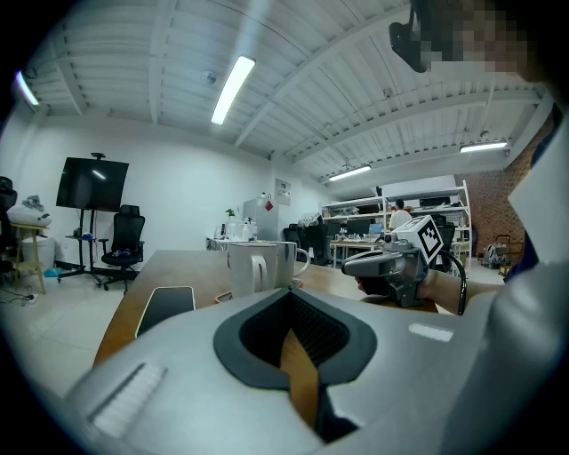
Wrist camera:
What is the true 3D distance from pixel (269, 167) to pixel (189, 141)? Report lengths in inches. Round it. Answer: around 77 in
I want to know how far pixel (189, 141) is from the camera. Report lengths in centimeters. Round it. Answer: around 212 cm
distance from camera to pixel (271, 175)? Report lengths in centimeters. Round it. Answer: around 325 cm
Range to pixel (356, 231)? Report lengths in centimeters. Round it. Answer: around 311 cm
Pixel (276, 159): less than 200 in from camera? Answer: yes
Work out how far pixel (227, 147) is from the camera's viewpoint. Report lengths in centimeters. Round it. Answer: around 263 cm
